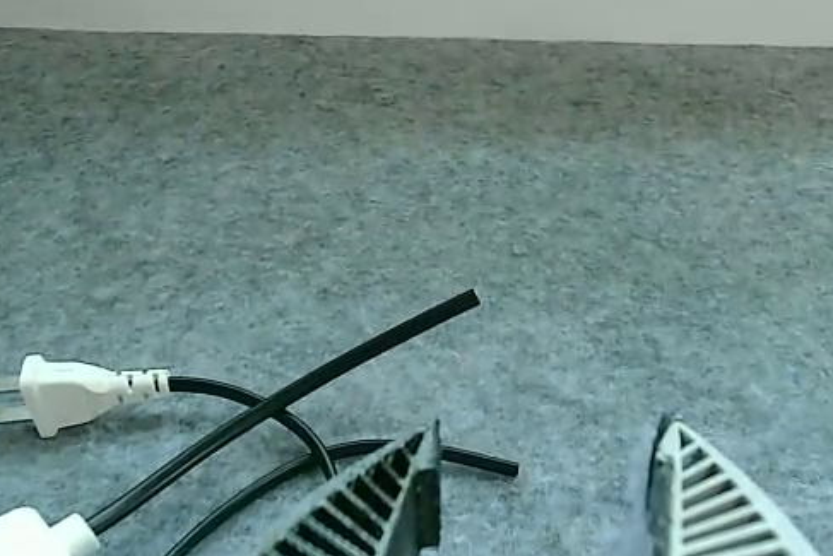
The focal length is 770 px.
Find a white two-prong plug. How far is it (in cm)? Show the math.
Location: (64, 396)
Edge pixels: (65, 426), (73, 363)
Apparent size = sqrt((73 - 65)^2 + (426 - 363)^2) = 64 px
Physical size ≈ 1.9 cm
Distance = focal length * physical size / apparent size = 770 * 1.9 / 64 = 22.9 cm
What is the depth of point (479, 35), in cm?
43.1
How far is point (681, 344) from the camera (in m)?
0.285
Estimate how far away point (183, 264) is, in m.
0.293
